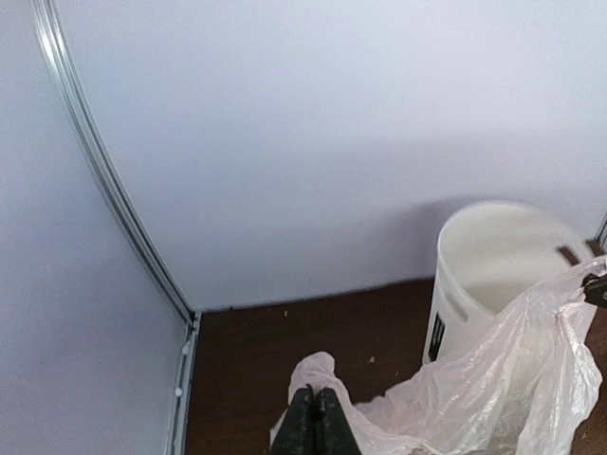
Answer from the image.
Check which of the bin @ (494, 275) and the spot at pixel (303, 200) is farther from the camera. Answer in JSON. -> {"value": "spot at pixel (303, 200)"}
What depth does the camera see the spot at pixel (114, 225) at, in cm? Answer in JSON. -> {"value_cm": 50.4}
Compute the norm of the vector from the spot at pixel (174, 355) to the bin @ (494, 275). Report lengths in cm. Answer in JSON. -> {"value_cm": 66.0}
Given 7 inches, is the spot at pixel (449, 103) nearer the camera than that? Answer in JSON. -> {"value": false}
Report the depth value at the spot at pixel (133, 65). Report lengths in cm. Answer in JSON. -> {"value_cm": 38.2}
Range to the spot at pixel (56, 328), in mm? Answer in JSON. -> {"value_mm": 319}
